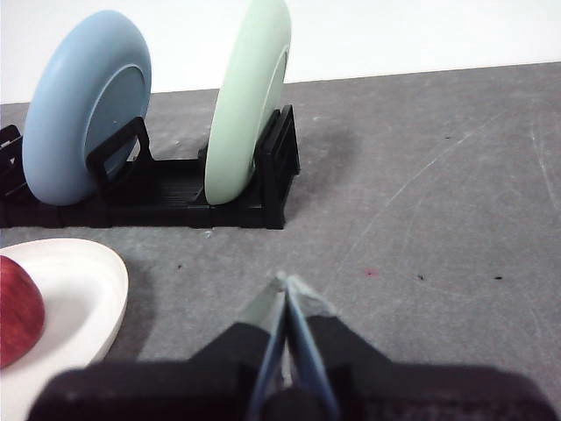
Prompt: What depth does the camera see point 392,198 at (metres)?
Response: 0.383 metres

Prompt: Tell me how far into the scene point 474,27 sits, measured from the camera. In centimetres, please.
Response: 65.8 centimetres

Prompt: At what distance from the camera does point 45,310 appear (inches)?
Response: 12.3 inches

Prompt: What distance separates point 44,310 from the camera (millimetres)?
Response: 284 millimetres

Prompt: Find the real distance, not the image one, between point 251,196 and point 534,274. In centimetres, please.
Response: 23.2 centimetres

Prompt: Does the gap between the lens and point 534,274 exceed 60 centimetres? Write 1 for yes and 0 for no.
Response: 0

